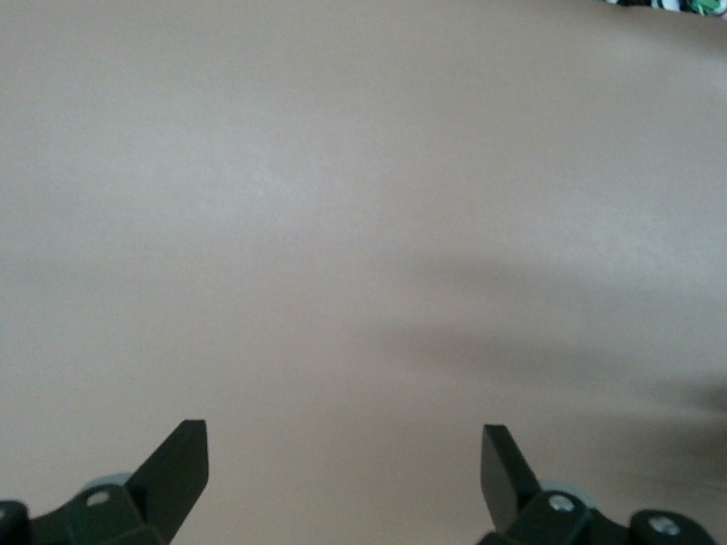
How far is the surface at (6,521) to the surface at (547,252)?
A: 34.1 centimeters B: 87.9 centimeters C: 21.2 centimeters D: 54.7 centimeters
D
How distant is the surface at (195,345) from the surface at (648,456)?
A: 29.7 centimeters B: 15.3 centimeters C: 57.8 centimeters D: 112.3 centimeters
C
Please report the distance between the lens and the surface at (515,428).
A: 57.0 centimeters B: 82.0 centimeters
A
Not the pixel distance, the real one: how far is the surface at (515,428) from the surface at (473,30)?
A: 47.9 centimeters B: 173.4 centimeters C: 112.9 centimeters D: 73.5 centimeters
A
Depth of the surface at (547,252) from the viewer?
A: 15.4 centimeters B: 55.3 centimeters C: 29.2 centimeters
B
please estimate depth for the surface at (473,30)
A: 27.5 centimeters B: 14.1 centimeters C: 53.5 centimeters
C
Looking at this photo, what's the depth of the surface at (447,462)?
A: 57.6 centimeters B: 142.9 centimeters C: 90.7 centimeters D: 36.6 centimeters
A
